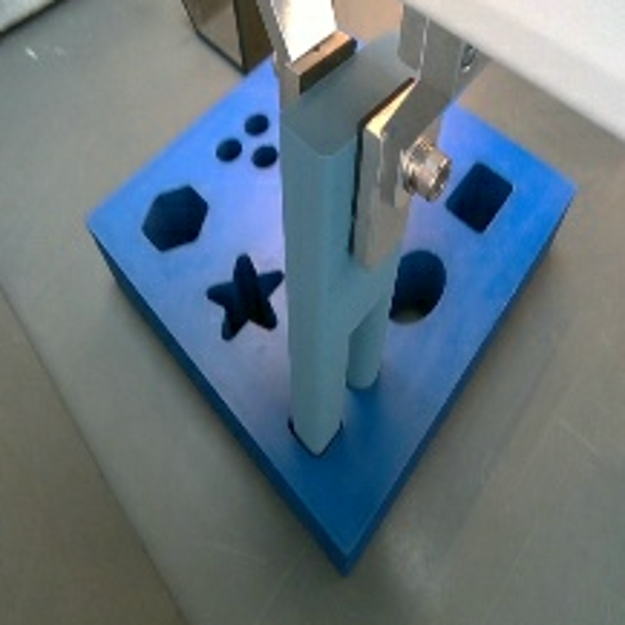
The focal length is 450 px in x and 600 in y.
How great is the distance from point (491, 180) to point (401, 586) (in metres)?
0.201

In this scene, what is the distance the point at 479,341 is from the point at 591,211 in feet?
0.569

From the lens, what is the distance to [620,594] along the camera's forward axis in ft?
0.776

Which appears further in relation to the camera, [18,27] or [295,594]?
[18,27]

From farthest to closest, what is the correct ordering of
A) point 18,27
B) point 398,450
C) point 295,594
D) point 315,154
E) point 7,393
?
point 18,27 → point 7,393 → point 295,594 → point 398,450 → point 315,154

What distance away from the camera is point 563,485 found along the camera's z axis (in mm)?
261

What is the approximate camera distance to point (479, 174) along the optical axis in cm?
30.6

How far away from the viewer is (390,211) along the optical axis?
13.8cm

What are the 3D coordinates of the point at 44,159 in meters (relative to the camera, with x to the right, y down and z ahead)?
(-0.234, -0.100, 0.391)

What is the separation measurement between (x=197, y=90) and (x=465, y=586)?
0.374 metres

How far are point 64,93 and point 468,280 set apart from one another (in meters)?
0.395

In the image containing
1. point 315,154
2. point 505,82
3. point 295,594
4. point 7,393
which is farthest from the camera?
point 505,82

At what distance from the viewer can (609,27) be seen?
0.062 metres

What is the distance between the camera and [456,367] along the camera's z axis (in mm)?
240

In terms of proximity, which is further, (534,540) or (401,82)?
(534,540)

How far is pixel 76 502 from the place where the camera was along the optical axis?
0.805ft

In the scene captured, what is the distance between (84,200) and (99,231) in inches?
3.89

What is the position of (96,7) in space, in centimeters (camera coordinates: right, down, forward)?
(-23.7, -25.2, 48.9)

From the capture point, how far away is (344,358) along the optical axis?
19.2 cm

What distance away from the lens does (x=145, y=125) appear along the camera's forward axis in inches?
15.92

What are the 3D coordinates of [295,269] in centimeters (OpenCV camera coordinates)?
(-0.6, -1.1, 15.4)

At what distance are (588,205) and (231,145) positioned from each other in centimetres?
27.6
